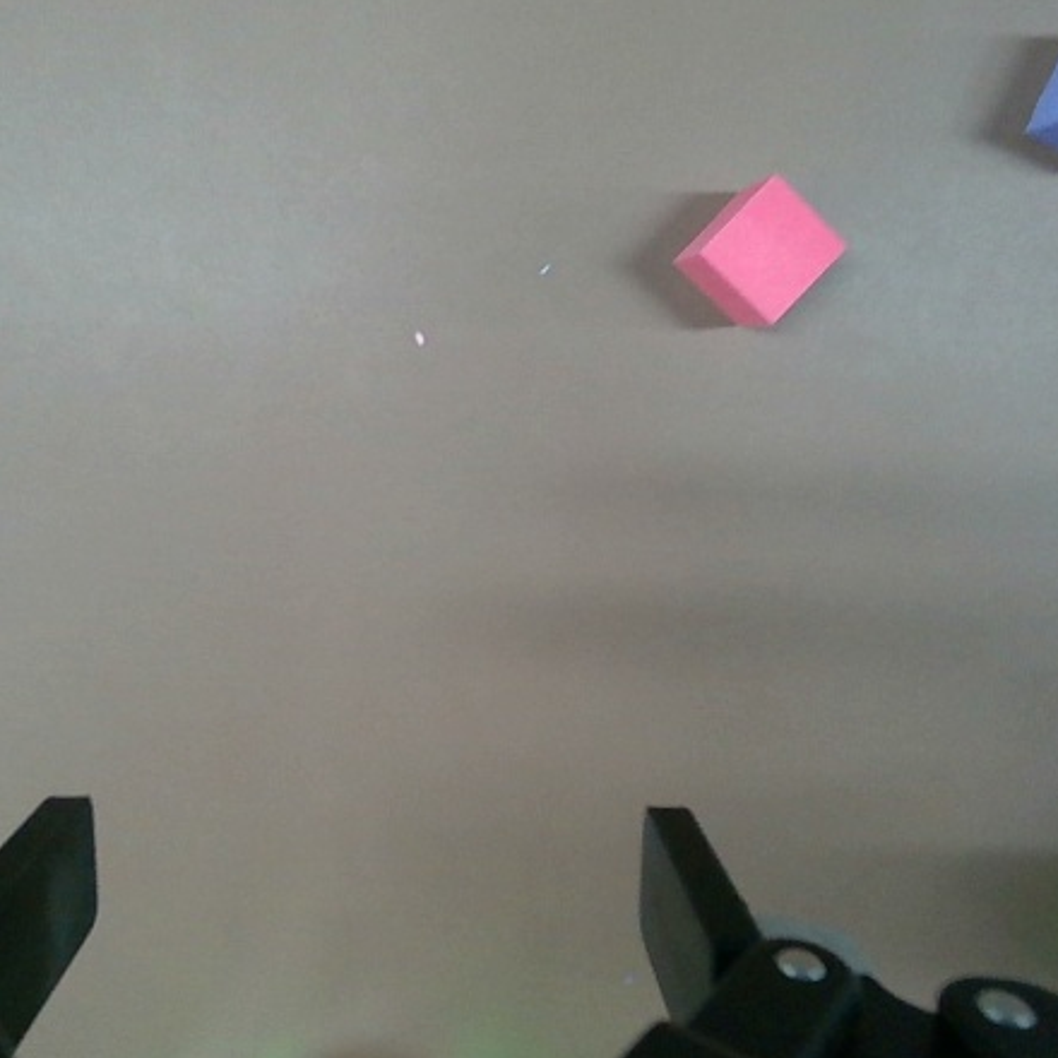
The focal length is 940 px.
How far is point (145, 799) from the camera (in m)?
0.652
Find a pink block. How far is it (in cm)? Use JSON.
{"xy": [765, 248], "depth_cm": 52.9}
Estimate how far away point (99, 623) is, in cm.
63.0
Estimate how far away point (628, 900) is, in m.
0.662
